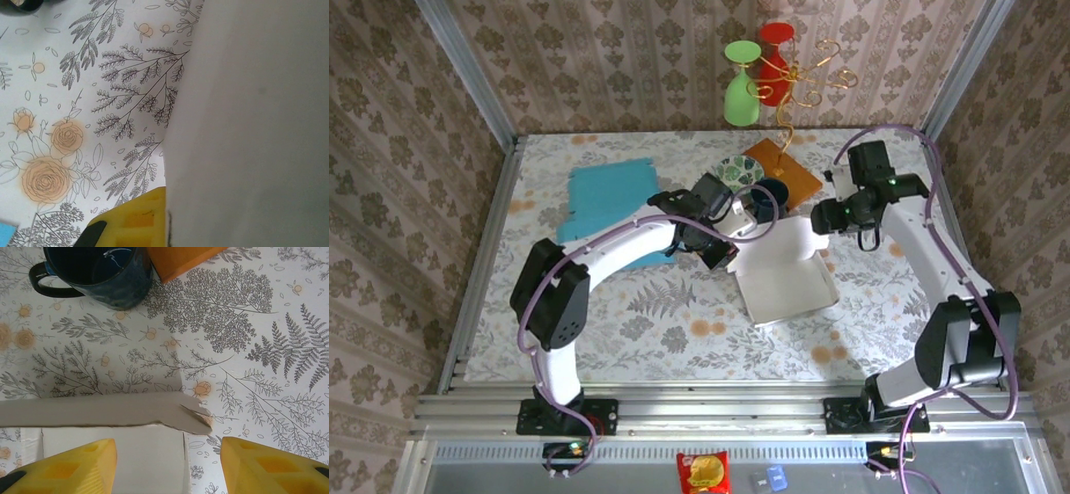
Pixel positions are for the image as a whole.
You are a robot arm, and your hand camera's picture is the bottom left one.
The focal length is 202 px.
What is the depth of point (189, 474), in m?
0.25
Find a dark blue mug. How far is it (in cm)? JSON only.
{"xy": [103, 273], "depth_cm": 25.5}
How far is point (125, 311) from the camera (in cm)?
25.8
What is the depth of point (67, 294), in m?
0.23
